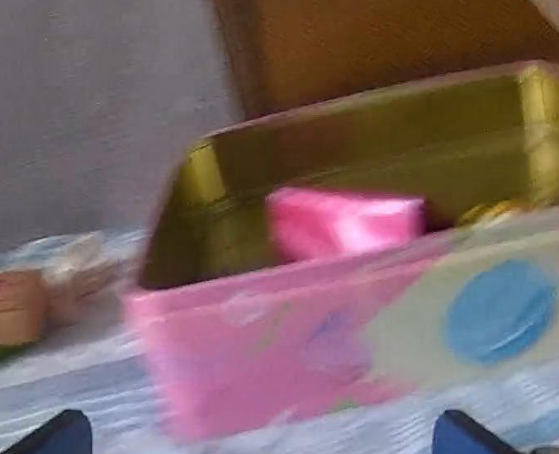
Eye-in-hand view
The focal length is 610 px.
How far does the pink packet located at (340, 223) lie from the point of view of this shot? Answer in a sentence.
The camera is separated from the pink packet located at (340, 223) by 13.8 inches.
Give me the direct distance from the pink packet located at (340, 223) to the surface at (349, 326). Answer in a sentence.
Going straight from the pink packet located at (340, 223) to the surface at (349, 326) covers 4.7 inches.
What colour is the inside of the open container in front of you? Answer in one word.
Gold
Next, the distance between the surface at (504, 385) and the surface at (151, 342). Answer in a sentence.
The estimated distance from the surface at (151, 342) to the surface at (504, 385) is 5.9 inches.
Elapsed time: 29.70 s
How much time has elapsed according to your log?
The elapsed time is 29.70 s.
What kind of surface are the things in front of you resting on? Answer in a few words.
A white and blue patterned cloth
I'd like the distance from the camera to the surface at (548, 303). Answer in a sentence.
As far as I can tell, the surface at (548, 303) is 9.2 inches from the camera.
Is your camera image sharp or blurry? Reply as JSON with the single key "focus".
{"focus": "blurry"}
